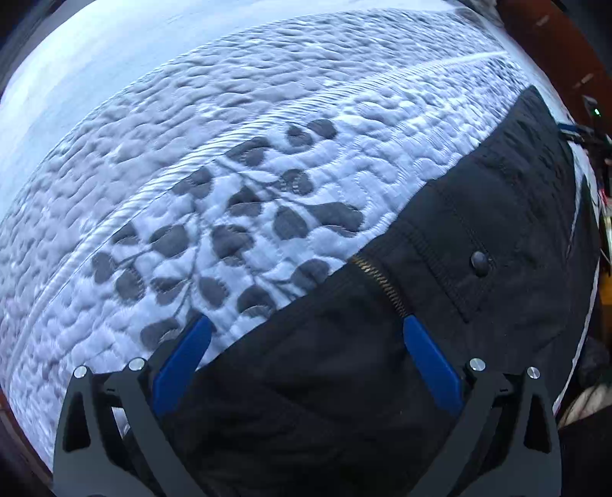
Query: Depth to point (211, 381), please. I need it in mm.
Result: 106 millimetres
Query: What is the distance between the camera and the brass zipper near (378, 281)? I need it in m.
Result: 0.12 metres
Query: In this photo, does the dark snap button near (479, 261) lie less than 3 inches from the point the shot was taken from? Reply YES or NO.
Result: NO
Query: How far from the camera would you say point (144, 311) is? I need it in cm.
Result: 11 centimetres
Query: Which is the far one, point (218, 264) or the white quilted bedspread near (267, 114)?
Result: the white quilted bedspread near (267, 114)
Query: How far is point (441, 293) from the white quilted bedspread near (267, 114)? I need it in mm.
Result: 164 millimetres
